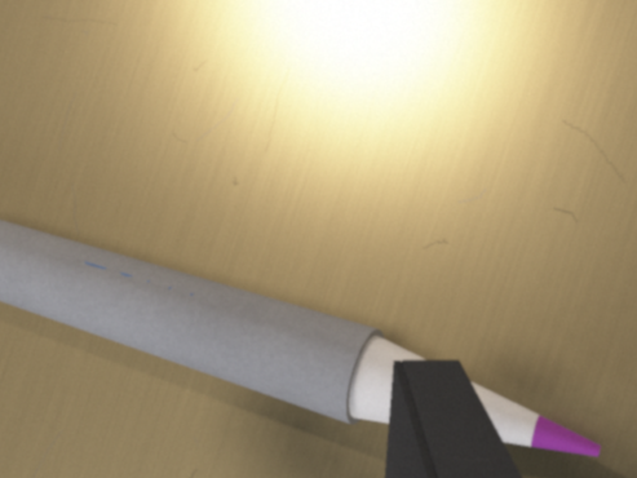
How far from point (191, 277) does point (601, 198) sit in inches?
2.53

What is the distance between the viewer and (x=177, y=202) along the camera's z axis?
0.151 meters

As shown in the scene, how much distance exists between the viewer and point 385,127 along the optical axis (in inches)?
5.45

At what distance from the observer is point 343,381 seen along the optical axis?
120 millimetres

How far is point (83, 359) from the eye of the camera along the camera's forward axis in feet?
0.502

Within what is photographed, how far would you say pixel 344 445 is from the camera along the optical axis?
0.438 feet

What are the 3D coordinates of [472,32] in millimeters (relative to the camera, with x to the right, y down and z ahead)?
(25, -33, 136)

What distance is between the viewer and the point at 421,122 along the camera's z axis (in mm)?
136

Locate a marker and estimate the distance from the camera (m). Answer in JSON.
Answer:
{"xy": [181, 318], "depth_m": 0.130}

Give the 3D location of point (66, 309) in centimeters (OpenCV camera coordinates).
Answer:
(-4.3, 1.2, 14.0)

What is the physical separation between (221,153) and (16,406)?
64mm

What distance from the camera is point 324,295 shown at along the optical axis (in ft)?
0.453

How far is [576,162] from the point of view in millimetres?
127
